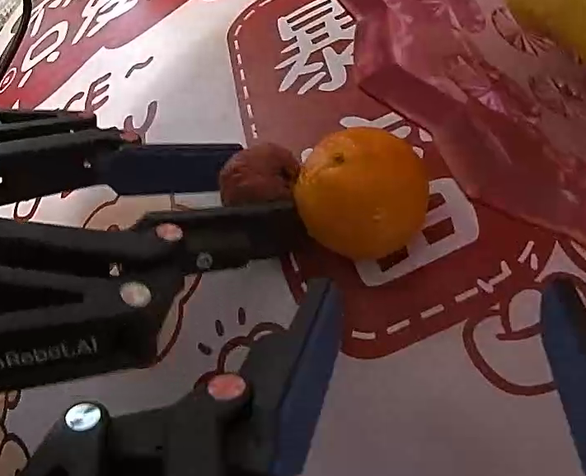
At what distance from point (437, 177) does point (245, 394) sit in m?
0.109

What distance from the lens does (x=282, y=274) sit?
173 mm

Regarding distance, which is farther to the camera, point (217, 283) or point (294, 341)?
point (217, 283)

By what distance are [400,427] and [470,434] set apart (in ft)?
0.064

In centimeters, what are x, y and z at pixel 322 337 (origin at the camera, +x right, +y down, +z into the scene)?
(0.5, 2.0, 10.2)

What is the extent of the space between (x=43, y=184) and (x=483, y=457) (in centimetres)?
16.3

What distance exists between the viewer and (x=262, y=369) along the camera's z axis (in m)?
0.091

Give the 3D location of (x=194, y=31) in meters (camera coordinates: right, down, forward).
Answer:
(-0.063, -0.115, 0.274)

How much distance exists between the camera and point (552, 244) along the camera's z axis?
136 millimetres

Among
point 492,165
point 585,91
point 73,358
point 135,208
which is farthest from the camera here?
point 135,208

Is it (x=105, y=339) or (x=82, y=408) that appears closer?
(x=82, y=408)

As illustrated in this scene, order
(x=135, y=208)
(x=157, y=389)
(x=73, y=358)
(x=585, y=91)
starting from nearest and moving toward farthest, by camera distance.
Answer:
(x=73, y=358), (x=585, y=91), (x=157, y=389), (x=135, y=208)

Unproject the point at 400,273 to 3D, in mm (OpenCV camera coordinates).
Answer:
(33, 11, 154)

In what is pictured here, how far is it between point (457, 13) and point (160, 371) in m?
0.160

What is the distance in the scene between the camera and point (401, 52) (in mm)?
102

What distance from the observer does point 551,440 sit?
114 millimetres

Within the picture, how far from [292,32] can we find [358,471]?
0.195 m

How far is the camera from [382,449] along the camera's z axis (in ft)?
0.440

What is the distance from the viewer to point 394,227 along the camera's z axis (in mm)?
139

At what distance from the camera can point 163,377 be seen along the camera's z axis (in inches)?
6.97

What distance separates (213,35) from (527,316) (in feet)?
0.719

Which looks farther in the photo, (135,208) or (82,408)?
(135,208)

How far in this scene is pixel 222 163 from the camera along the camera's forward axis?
18.4cm
